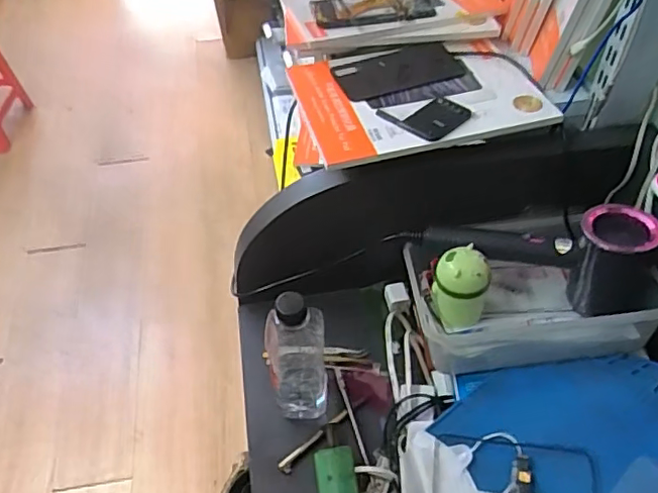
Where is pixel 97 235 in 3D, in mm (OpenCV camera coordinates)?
(-772, -35, 1952)

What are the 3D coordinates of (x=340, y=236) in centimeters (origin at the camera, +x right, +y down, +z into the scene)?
(1.4, -1.1, 68.8)

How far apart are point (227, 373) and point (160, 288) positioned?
423 mm

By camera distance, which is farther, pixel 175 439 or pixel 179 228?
pixel 179 228

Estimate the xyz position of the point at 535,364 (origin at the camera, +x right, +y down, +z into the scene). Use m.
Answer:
(0.221, 0.126, 0.626)

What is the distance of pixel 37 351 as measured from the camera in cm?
166.9

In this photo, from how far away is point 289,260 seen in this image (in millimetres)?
710

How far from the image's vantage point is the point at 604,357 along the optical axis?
623 mm

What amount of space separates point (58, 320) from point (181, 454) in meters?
0.559

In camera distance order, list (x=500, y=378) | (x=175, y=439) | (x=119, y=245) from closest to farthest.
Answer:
(x=500, y=378)
(x=175, y=439)
(x=119, y=245)

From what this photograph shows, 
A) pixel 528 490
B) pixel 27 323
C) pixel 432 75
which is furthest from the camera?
pixel 27 323

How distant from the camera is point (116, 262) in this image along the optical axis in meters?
1.893

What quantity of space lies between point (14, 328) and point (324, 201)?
1433 mm

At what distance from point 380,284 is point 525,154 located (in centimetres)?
24.6

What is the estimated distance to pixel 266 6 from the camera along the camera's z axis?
2230 millimetres

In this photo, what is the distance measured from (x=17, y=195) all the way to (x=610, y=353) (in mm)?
2067

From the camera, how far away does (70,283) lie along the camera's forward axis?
1834 mm

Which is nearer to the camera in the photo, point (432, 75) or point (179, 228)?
point (432, 75)

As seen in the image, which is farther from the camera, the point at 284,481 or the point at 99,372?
the point at 99,372

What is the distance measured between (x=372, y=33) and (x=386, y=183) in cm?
21.0

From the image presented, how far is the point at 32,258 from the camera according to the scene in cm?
189.3

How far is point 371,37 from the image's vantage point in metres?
0.728

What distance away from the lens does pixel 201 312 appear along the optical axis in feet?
5.736
